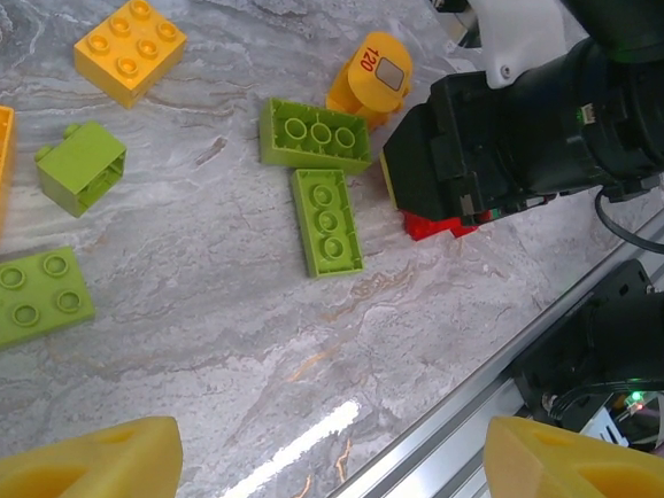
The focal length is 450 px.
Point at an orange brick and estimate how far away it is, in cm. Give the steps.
Location: (131, 48)
Edge pixels: (94, 84), (163, 17)
Span in the image = √((163 − 94)² + (84 − 17)²) = 96 px
Actual span ≈ 5.1 cm
Distance from the camera = focal length × actual span ÷ span in the image = 450 × 5.1 ÷ 96 = 23.9 cm
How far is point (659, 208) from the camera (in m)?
0.467
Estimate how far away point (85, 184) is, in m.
0.189
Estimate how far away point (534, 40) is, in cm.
20.5
